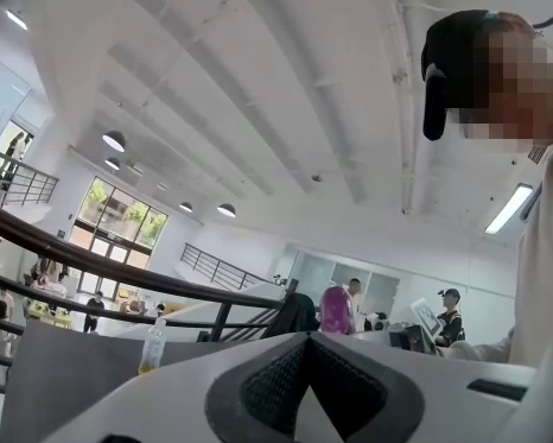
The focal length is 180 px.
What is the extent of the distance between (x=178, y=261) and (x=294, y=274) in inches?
193.81

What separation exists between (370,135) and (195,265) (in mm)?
6944

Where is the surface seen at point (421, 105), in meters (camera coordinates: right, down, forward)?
(1.488, -1.335, 1.411)

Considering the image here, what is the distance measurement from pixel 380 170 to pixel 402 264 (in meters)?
1.948

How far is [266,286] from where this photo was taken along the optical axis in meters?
3.376

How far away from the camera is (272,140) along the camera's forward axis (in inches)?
145.08

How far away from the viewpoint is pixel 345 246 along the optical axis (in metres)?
3.983

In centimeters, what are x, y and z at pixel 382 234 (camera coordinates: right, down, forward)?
(233.9, 25.0, 353.2)

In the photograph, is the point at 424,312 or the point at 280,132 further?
the point at 280,132

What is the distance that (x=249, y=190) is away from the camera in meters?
5.996

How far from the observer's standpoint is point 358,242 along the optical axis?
12.510 ft

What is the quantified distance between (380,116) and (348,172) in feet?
4.410

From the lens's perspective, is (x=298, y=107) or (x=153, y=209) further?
(x=153, y=209)

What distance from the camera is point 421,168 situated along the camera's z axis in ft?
6.980

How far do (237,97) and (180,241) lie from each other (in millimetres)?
6082

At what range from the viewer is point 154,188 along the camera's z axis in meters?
6.063

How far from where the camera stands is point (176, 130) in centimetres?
423.9

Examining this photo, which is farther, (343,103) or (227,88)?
(227,88)

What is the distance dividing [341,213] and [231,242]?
3.835 metres

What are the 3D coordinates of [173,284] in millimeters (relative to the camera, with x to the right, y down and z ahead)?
(-522, 298, 829)

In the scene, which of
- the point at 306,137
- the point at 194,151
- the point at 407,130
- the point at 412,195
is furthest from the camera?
the point at 194,151

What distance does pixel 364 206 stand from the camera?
13.344 ft

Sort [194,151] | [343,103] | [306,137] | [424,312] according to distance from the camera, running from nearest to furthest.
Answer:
[424,312], [343,103], [306,137], [194,151]
